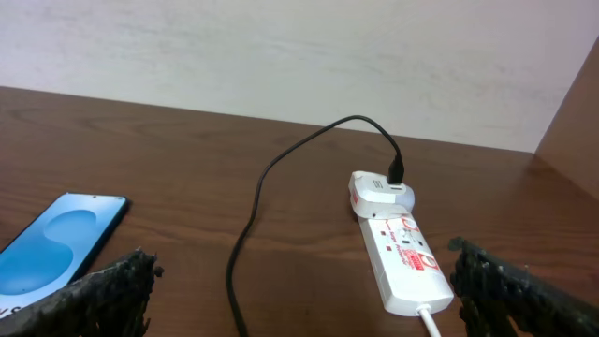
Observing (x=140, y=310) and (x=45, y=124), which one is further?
(x=45, y=124)

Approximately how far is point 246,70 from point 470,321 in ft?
1.752

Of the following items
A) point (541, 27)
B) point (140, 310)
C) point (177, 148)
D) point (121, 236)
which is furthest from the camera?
point (541, 27)

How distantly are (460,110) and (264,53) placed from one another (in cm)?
39.6

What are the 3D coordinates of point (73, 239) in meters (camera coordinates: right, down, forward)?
(-0.210, 0.068, 0.283)

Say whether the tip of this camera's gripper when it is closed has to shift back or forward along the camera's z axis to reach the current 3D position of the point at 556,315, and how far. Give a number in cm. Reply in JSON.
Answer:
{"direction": "back", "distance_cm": 3.5}

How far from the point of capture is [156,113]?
56.2 centimetres

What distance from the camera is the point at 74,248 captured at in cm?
27.4

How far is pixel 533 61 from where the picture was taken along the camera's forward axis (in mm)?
550

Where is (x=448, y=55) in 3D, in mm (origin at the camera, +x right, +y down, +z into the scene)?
(274, -201, 543)

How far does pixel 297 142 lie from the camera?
526 millimetres

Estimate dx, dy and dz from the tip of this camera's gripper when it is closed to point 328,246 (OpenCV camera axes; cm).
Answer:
(3.4, 5.0, 23.2)

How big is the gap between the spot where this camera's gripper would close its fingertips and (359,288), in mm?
215

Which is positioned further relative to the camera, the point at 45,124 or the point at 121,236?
the point at 45,124

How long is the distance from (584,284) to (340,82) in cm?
43.6

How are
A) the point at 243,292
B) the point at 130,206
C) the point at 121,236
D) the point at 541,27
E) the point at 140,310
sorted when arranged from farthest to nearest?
the point at 541,27 > the point at 130,206 > the point at 121,236 > the point at 243,292 > the point at 140,310

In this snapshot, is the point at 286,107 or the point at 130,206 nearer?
the point at 130,206

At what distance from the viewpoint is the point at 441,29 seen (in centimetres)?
52.2

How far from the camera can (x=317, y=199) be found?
396mm

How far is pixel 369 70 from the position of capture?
555mm

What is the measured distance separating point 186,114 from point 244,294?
1.330ft

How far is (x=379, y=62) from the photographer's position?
0.548m

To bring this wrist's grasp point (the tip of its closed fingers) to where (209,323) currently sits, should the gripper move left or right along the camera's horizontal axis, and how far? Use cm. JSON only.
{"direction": "left", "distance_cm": 7.0}

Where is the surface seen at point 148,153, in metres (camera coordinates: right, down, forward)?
(-0.218, -0.019, 0.444)

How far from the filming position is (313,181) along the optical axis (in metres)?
0.431

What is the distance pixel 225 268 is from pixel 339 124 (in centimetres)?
39.2

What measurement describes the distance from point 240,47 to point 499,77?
1.581 feet
